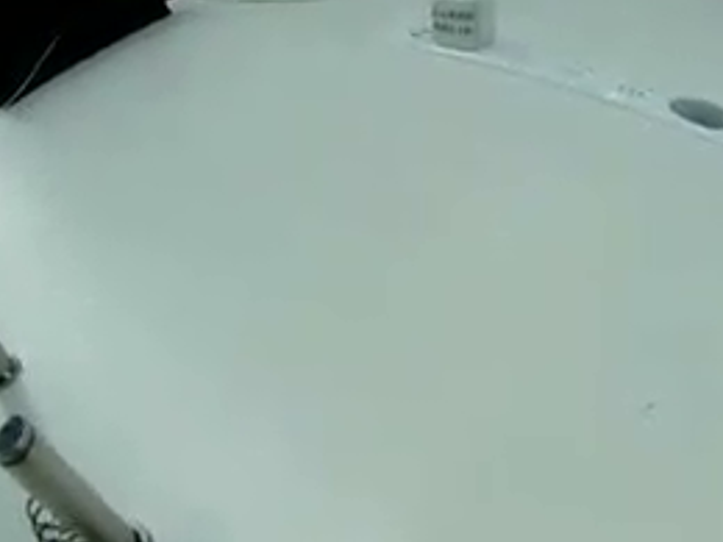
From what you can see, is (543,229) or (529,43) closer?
(543,229)

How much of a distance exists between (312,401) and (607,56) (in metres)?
0.325

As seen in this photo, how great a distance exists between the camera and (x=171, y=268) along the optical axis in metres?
0.236

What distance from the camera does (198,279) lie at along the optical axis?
0.742 ft

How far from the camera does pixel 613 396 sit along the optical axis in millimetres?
157

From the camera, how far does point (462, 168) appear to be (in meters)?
0.261

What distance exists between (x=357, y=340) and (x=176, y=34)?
0.480m

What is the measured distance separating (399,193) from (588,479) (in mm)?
149

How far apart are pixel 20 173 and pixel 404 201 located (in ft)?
0.926

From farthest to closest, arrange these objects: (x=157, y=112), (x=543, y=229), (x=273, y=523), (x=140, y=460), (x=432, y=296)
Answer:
(x=157, y=112)
(x=543, y=229)
(x=432, y=296)
(x=140, y=460)
(x=273, y=523)

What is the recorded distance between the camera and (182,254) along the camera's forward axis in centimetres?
24.2

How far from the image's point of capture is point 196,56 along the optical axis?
0.462 m

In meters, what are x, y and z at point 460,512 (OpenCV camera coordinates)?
(0.024, 0.061, 0.137)

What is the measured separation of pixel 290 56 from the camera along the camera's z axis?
41.3 cm

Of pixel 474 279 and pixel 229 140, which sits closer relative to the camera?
pixel 474 279

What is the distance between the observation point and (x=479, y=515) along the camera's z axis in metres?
0.136

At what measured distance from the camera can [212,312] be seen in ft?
0.689

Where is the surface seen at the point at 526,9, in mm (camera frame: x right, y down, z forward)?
(131, -233, 461)

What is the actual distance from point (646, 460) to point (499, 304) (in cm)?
7.3

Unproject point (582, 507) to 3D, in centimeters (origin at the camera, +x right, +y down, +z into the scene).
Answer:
(5.6, 5.9, 13.2)

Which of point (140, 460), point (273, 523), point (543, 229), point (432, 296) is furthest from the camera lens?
point (543, 229)

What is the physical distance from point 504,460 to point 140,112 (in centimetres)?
34.9

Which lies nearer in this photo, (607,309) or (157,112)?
(607,309)
